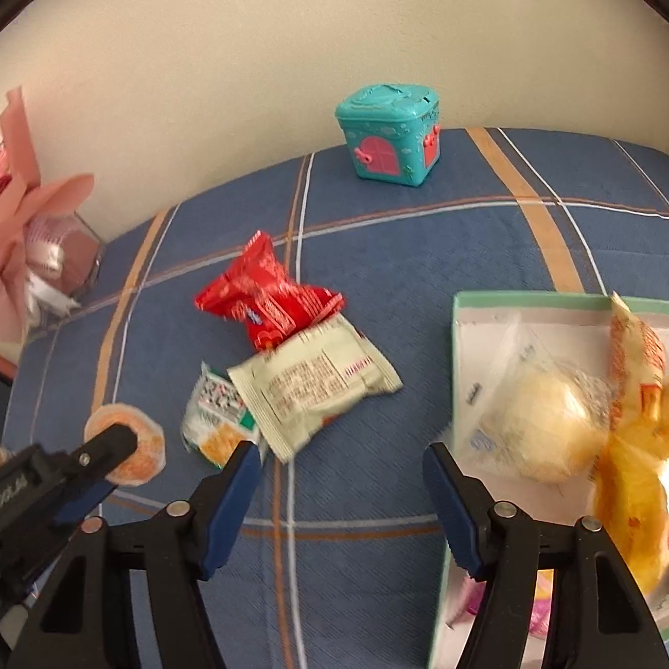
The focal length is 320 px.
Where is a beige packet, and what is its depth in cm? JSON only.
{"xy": [296, 386], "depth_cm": 17.2}
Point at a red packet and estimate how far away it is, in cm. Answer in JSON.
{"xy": [256, 294], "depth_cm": 18.7}
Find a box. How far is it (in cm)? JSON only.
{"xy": [390, 126], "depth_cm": 20.1}
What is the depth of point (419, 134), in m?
0.207
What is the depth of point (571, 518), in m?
0.126
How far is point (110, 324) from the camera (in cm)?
30.3
